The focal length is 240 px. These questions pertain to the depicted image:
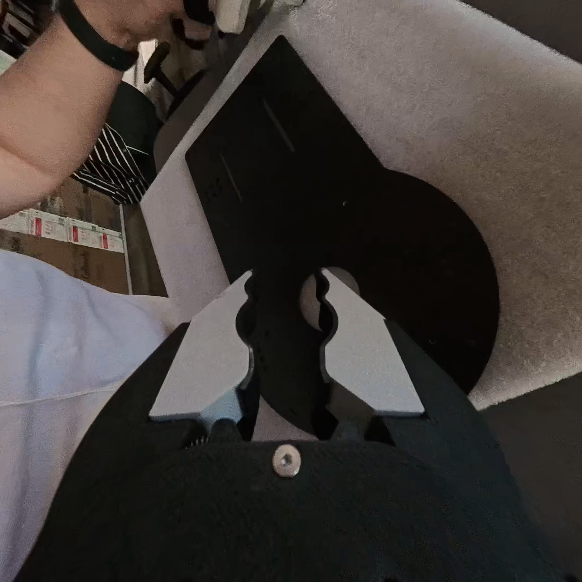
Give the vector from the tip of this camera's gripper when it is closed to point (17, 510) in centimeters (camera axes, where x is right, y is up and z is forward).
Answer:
(-18.2, -16.0, 1.1)

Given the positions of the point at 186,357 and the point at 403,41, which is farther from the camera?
the point at 403,41

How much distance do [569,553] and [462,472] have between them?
0.099 m

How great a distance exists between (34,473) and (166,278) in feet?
0.562

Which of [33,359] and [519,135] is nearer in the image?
[519,135]

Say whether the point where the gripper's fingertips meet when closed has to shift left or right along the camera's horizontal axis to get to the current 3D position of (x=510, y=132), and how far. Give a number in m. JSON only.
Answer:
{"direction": "right", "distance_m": 0.102}

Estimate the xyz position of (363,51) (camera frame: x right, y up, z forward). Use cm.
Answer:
(4.6, 15.2, 15.5)

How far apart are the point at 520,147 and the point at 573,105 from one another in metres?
0.021

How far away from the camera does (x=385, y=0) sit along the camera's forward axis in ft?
0.496

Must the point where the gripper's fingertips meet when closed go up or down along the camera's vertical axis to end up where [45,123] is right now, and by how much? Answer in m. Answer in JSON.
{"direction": "up", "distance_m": 0.182}

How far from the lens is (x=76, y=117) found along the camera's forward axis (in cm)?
29.2

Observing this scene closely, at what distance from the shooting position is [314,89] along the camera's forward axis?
6.70 inches

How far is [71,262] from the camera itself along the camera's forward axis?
201.0 cm

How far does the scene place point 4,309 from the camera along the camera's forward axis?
20.3cm

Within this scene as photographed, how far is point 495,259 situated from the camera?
11.0cm

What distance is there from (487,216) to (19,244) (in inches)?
107.11

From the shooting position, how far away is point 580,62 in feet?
0.343

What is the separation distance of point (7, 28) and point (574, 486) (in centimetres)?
797.8

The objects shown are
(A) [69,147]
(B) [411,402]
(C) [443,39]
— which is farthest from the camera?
(A) [69,147]

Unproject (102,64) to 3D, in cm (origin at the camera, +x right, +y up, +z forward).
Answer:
(-20.6, 24.8, 26.7)

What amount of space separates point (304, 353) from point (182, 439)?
0.329ft

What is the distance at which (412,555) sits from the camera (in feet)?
0.128

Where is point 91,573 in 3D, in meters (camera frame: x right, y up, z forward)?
(-0.031, -0.043, 0.038)

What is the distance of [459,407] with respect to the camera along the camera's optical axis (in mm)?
64

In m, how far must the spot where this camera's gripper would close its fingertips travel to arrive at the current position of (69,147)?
0.364

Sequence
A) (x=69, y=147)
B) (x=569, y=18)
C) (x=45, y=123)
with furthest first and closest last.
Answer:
(x=69, y=147) → (x=45, y=123) → (x=569, y=18)

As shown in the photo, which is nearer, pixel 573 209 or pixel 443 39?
pixel 573 209
